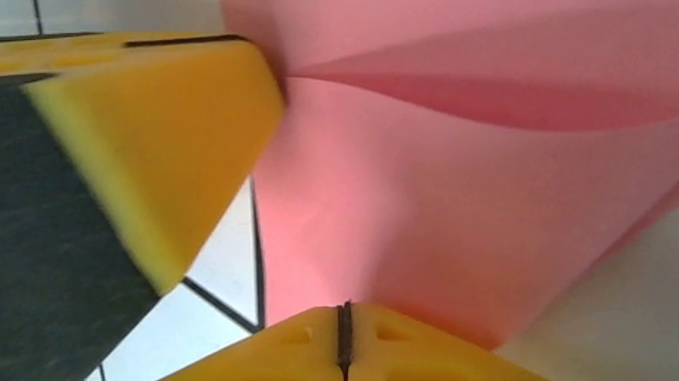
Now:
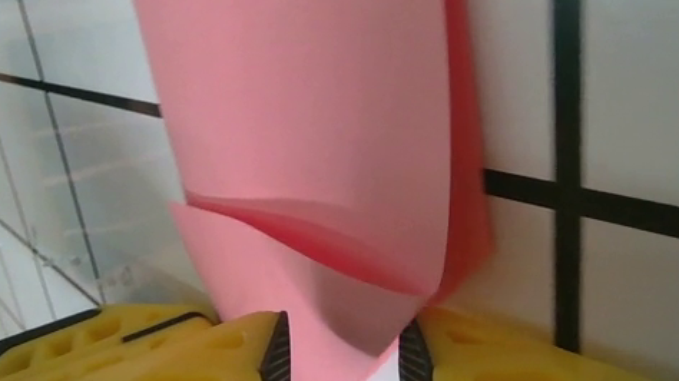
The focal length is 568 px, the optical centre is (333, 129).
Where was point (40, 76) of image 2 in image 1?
out of view
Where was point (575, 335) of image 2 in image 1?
moved
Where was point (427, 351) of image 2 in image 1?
on the gripper
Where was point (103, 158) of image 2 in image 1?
out of view
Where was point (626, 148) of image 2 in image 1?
out of view
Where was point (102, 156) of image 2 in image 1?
out of view
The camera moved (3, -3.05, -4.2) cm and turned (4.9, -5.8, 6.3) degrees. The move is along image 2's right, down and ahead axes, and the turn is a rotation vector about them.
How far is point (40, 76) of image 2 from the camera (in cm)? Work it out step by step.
Same point in image 1: out of view, so can't triangulate
Depth ≈ 21.2 cm
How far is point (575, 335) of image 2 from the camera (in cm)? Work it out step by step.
Same point in image 1: it moved, so can't triangulate
Depth ≈ 7.8 cm
